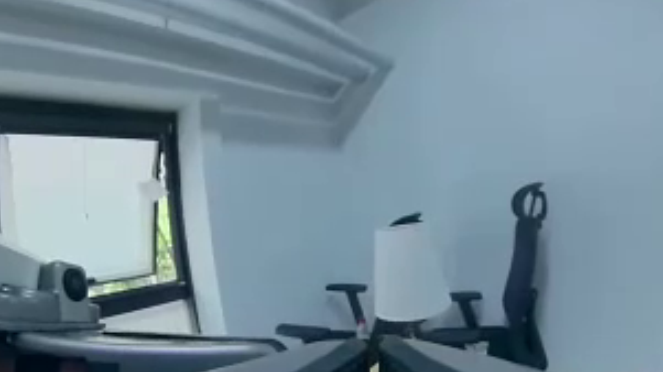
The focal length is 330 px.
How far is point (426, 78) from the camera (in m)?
1.832
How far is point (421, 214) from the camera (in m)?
1.850
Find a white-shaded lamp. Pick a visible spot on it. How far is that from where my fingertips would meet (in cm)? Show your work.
Where the fingertips would meet: pixel (351, 333), depth ≈ 10.7 cm
White-shaded lamp: pixel (410, 267), depth ≈ 61.1 cm
Forward = object depth - fingertip depth = 61.1 - 10.7 = 50.4 cm
Right of the fingertips ≈ 7.9 cm
Down from the fingertips ≈ 11.8 cm
Straight-line distance = √(forward² + right² + down²) = √(50.4² + 7.9² + 11.8²) = 52.4 cm
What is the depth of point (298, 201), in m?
1.859
